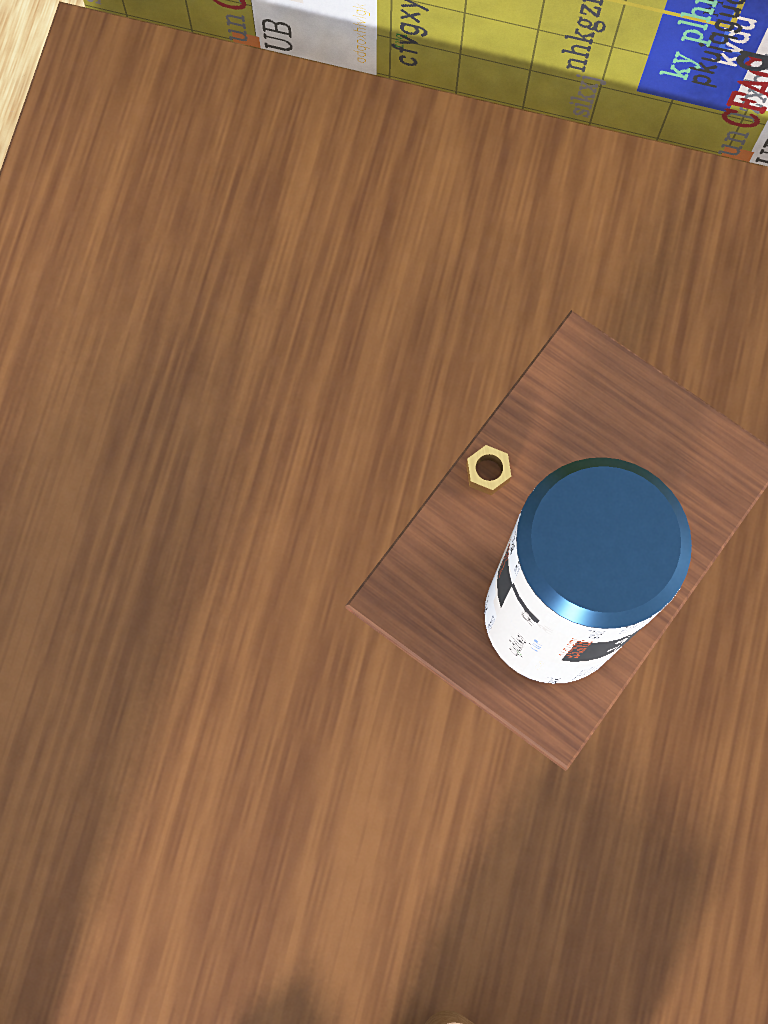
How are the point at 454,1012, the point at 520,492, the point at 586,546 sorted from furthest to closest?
the point at 454,1012, the point at 520,492, the point at 586,546

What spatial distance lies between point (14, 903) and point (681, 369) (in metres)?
0.482

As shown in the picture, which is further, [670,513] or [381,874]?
[381,874]

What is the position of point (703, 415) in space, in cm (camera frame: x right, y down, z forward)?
(12.8, -3.9, 59.0)

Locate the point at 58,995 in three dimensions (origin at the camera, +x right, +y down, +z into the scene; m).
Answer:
(-0.172, 0.256, 0.777)

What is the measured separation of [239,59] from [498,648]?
0.507 meters

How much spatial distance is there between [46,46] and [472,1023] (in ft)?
2.065

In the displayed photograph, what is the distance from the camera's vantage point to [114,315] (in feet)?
2.854

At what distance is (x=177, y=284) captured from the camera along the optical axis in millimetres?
875

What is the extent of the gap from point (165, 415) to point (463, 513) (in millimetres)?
324

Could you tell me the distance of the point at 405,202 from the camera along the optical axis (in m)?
0.890

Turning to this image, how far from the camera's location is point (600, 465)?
0.445 meters

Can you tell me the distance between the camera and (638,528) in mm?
440

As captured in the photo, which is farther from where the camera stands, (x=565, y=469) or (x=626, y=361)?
(x=626, y=361)

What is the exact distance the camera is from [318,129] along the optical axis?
0.901m

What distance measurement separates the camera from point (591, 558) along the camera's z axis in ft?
1.436

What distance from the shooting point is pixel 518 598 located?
18.34 inches
